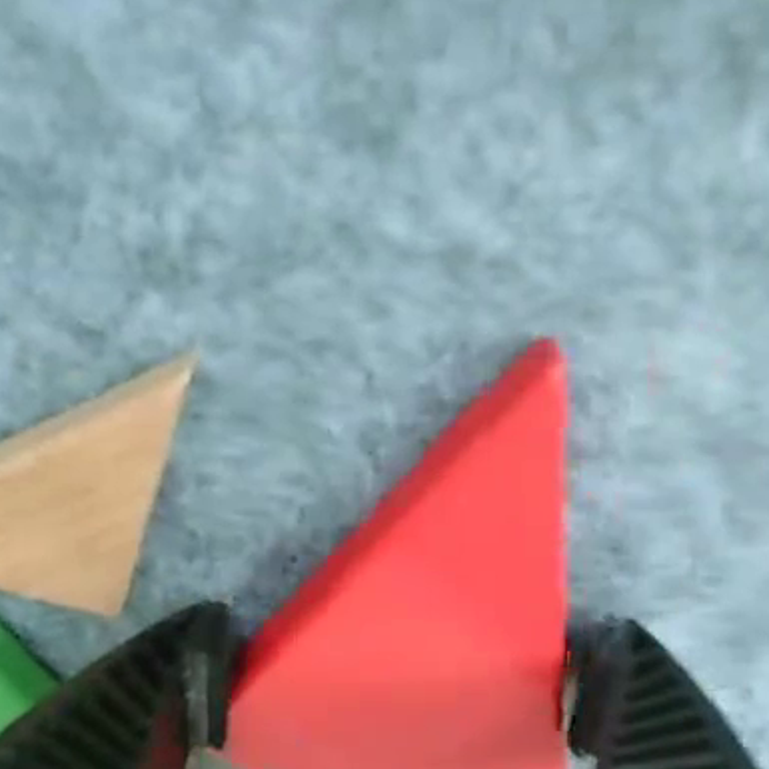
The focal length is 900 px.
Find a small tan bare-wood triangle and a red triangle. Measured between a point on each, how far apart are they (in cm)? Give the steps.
Small tan bare-wood triangle: pixel (38, 518), depth ≈ 10.2 cm
Red triangle: pixel (394, 700), depth ≈ 11.0 cm
Difference in the image plane ≈ 4.7 cm
Depth difference = 11.0 − 10.2 = 0.8 cm
Straight-line distance = √(difference in the image plane² + depth difference²) = √(4.7² + 0.8²) = 4.8 cm
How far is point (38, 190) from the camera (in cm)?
9.3
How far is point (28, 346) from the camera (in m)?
0.102
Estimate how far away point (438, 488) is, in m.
0.094
